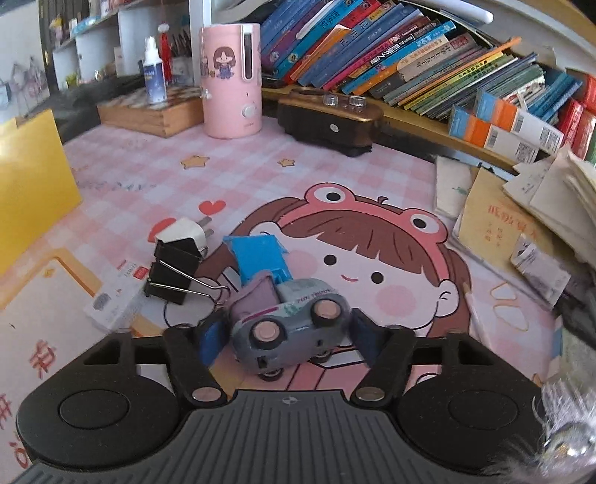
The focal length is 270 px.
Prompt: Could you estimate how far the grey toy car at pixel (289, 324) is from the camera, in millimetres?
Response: Approx. 106mm

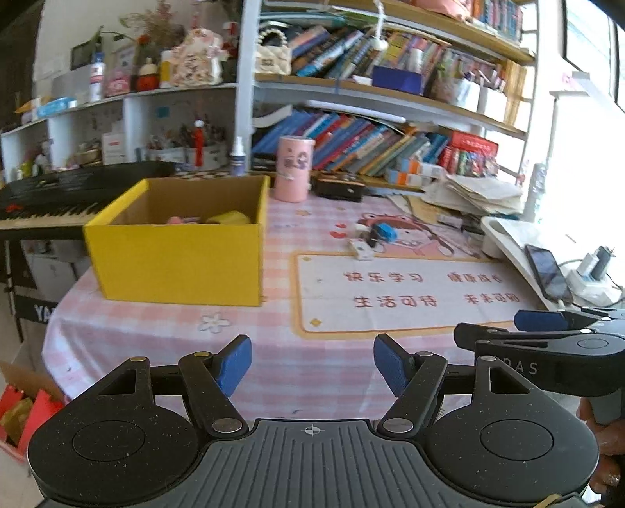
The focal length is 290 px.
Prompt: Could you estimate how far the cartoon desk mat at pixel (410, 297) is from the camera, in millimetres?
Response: Approx. 425mm

